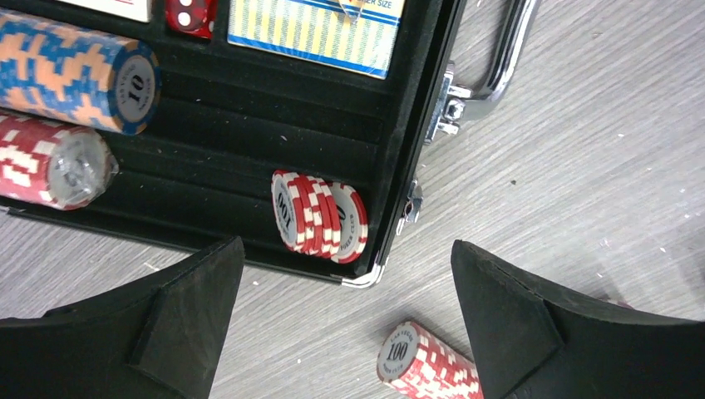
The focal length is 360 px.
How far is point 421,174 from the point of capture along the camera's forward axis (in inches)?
7.52

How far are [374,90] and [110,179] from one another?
0.478ft

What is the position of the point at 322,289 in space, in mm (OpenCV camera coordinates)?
(-19, 57, 229)

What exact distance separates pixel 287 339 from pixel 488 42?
0.717ft

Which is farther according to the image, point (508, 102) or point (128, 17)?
point (508, 102)

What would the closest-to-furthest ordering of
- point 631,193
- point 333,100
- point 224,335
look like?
1. point 224,335
2. point 333,100
3. point 631,193

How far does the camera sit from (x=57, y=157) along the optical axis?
154 millimetres

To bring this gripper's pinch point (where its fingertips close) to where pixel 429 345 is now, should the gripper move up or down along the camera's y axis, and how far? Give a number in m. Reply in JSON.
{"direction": "down", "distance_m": 0.067}

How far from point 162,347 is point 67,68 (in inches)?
4.46

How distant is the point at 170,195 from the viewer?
190 millimetres

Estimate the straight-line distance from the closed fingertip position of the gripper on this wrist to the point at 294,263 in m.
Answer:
0.044

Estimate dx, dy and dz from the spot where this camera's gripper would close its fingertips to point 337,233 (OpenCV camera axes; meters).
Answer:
(-0.004, -0.004, 0.010)

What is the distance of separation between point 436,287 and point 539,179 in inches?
3.42

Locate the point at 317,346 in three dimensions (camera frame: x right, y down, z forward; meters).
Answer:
(-0.025, 0.102, 0.252)

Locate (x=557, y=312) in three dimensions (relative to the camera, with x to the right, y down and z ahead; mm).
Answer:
(42, 23, 73)

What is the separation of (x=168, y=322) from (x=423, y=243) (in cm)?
15.0

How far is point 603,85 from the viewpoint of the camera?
16.6 cm

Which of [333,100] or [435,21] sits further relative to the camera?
[333,100]

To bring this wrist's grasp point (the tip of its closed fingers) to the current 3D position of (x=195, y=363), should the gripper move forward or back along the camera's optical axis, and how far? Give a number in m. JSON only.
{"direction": "back", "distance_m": 0.046}

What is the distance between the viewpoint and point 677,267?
0.206 m

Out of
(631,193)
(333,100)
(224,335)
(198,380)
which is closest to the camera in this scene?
(198,380)

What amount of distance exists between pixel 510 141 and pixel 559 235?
0.215ft

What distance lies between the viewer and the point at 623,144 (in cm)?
17.8

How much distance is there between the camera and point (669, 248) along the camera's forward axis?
20.1cm

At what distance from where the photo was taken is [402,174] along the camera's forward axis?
0.507ft

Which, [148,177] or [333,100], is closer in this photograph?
[333,100]

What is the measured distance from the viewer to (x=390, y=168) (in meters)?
0.151
